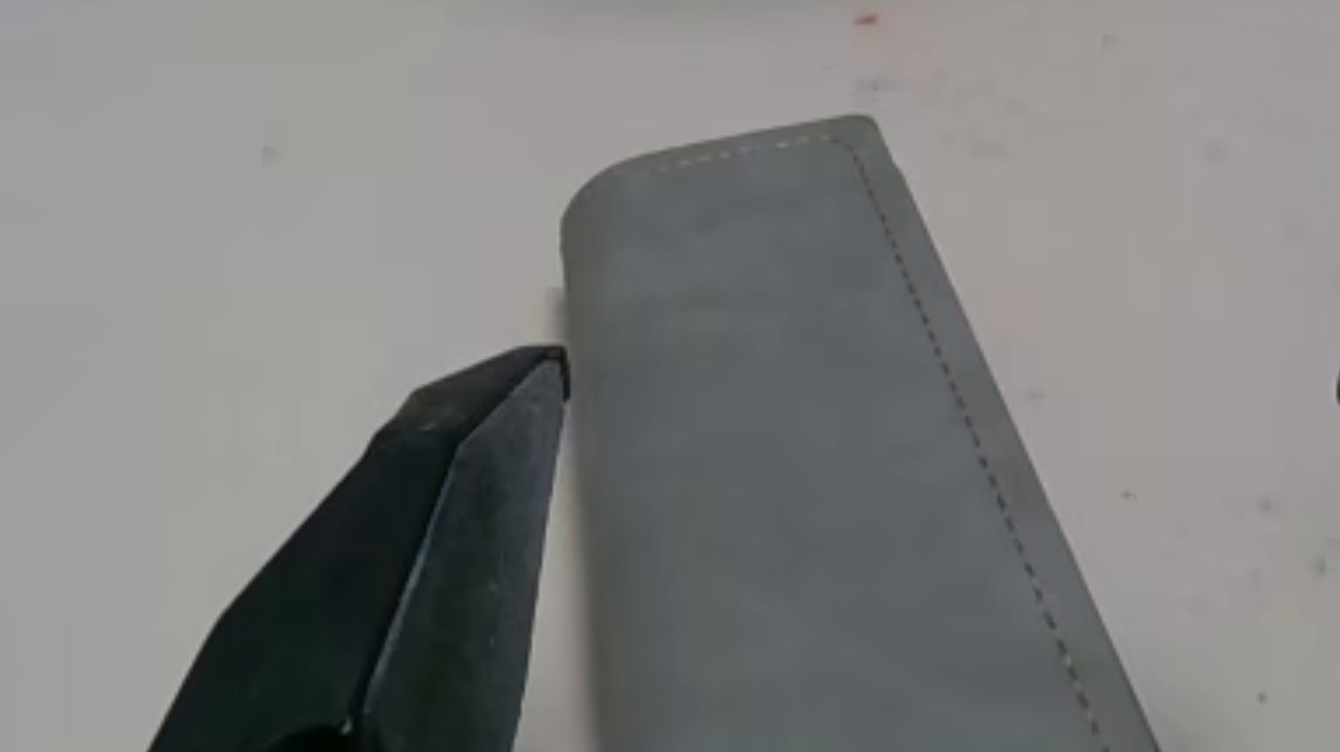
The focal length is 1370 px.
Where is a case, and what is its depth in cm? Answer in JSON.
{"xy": [823, 508], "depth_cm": 16.7}
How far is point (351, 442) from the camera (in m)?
0.22
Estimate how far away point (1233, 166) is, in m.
0.27
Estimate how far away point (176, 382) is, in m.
0.23
